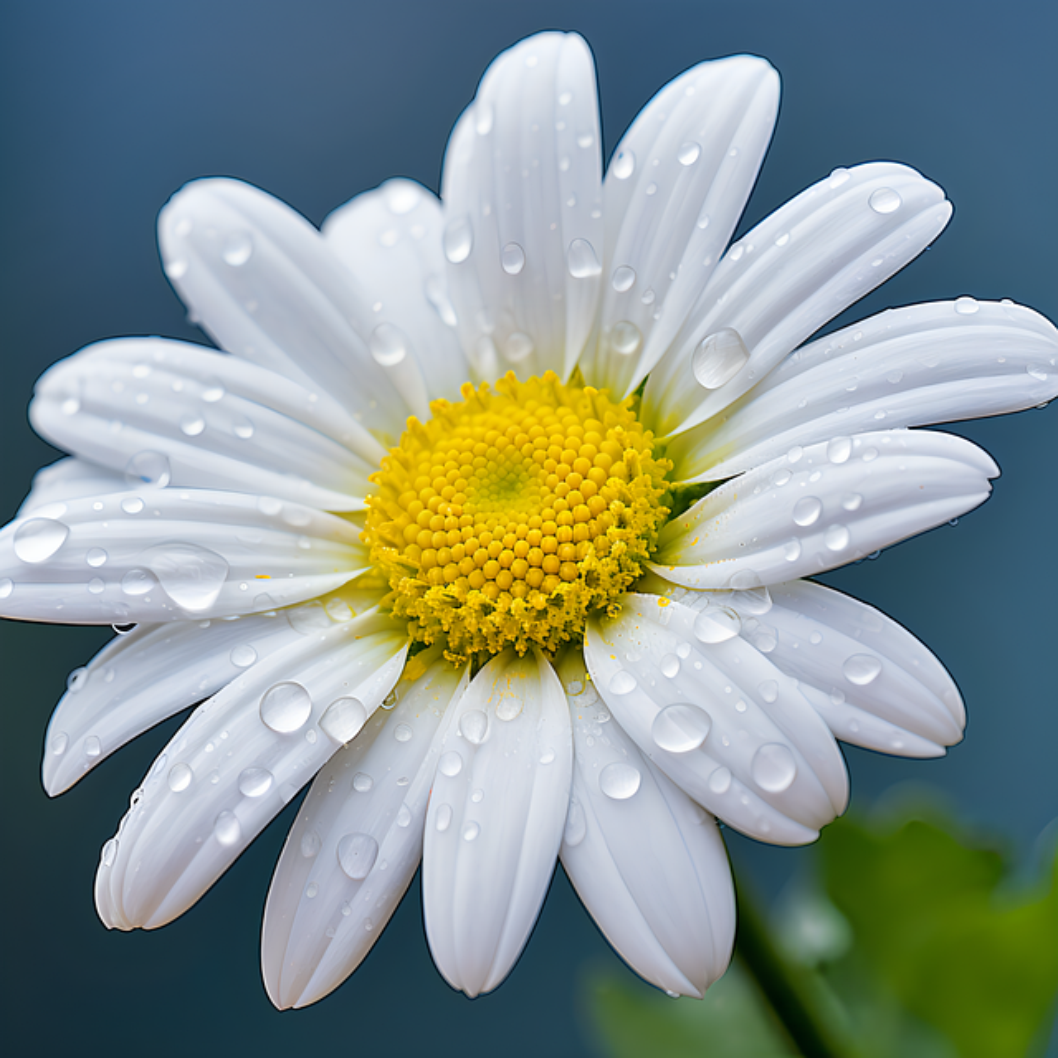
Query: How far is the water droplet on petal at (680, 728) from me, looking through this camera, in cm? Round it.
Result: 6 centimetres
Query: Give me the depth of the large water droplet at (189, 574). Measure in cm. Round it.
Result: 8 centimetres
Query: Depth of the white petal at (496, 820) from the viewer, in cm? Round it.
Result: 7 centimetres
